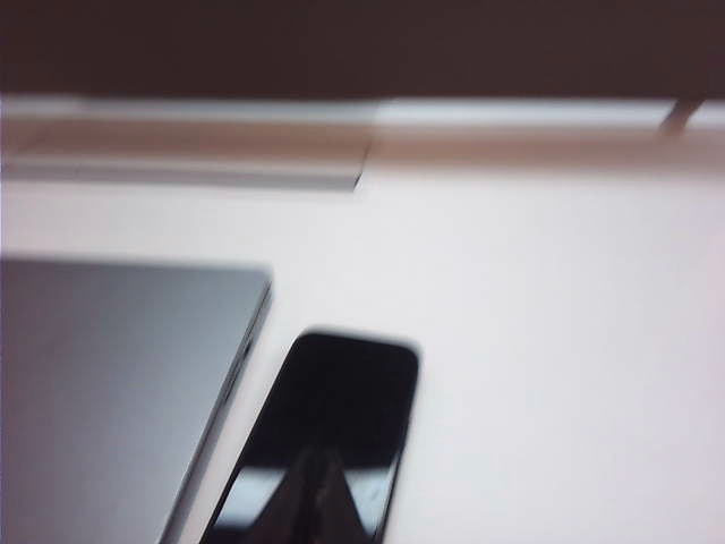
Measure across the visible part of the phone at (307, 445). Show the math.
Actual size ≈ 7.9 cm
Edges: (252, 432), (396, 466)
Size in the image = √((396 - 252)² + (466 - 432)²) = 148 px
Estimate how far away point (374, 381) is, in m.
0.300
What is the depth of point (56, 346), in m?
0.316
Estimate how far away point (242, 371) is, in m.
0.324
